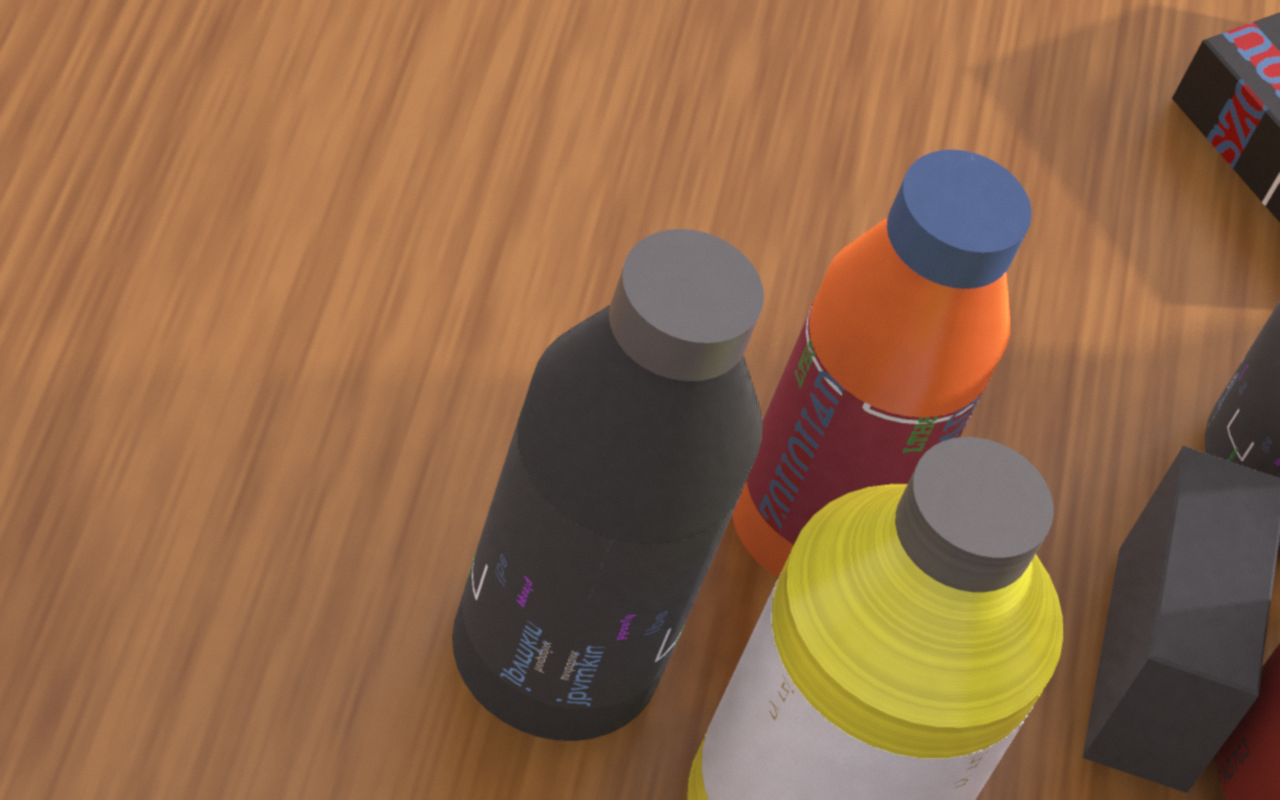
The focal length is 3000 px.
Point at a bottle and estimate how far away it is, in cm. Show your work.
Location: (896, 641)
Edges: (773, 588), (1031, 709)
Span in pixels = √((1031 − 773)² + (709 − 588)²) = 285 px
Actual span ≈ 6.1 cm
Distance from the camera = focal length × actual span / span in pixels = 3000 × 6.1 / 285 = 64.2 cm
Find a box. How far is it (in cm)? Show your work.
Location: (1186, 621)
Edges: (1160, 783), (1217, 457)
Span in pixels = √((1217 − 1160)² + (783 − 457)²) = 331 px
Actual span ≈ 8.2 cm
Distance from the camera = focal length × actual span / span in pixels = 3000 × 8.2 / 331 = 74.3 cm
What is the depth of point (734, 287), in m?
0.62
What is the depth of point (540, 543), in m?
0.66
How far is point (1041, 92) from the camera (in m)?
0.88
